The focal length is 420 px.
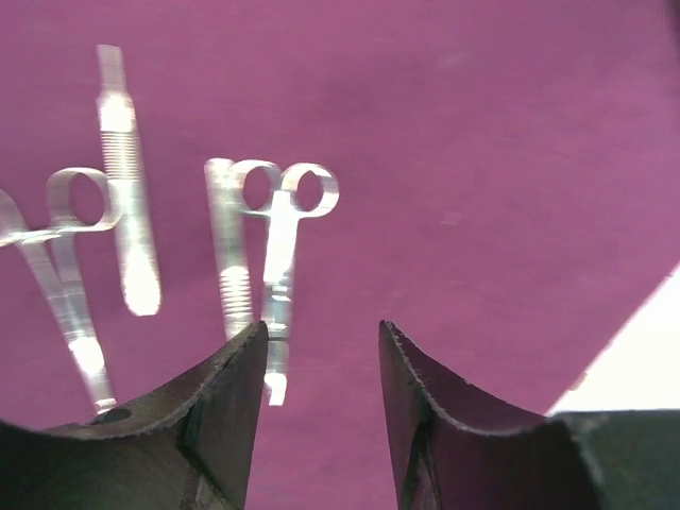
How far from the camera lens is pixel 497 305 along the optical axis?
0.924ft

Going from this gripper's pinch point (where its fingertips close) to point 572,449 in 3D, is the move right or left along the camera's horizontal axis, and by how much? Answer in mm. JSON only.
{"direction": "right", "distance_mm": 27}

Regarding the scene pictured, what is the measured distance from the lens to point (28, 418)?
0.653 feet

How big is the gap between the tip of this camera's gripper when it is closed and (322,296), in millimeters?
88

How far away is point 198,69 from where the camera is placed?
18.5cm

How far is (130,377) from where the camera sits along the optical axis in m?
0.211

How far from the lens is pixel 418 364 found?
10.2 cm

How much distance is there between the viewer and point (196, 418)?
0.074 meters

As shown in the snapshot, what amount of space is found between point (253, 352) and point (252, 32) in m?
0.147

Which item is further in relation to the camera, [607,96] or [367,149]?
[607,96]

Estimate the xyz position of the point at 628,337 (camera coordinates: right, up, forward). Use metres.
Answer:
(0.236, -0.066, 0.344)

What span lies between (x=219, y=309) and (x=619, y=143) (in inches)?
11.07

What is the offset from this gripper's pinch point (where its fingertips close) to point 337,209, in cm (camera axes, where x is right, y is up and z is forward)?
(0.3, 5.1, 7.7)

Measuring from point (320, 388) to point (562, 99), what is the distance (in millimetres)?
232

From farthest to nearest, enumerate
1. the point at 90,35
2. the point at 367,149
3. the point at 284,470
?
the point at 284,470
the point at 367,149
the point at 90,35

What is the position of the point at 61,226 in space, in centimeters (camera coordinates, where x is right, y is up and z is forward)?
(-12.8, 1.4, 18.3)

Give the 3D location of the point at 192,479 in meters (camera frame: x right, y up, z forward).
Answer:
(-0.027, -0.039, 0.071)

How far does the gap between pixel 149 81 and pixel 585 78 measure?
250 millimetres

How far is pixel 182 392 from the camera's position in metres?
0.085

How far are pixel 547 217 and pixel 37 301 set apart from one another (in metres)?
0.294

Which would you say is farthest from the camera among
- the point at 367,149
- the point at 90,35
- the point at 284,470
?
the point at 284,470

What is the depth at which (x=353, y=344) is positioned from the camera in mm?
251

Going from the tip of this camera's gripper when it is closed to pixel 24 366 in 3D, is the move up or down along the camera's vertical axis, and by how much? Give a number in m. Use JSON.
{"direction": "down", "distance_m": 0.026}

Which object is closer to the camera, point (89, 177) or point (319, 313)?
point (89, 177)

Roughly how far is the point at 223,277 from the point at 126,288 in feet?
0.149

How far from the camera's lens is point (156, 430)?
0.199 ft

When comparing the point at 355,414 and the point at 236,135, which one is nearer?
the point at 236,135
